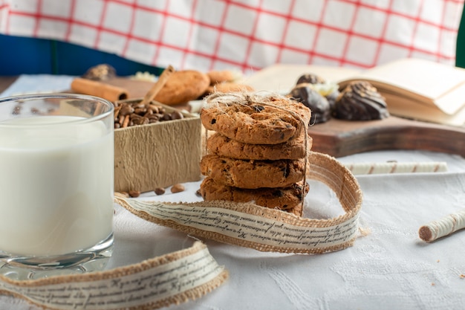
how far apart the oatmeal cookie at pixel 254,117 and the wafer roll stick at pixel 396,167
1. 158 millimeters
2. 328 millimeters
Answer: 1. 158 millimeters
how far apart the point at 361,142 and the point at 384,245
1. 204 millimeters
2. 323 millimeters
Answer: 1. 204 millimeters
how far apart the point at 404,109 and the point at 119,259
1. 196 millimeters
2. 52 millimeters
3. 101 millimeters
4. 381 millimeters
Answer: 4. 381 millimeters
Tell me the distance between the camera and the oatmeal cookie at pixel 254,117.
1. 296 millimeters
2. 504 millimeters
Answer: 2. 504 millimeters
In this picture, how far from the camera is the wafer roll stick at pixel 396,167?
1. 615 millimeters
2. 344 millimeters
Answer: 1. 615 millimeters
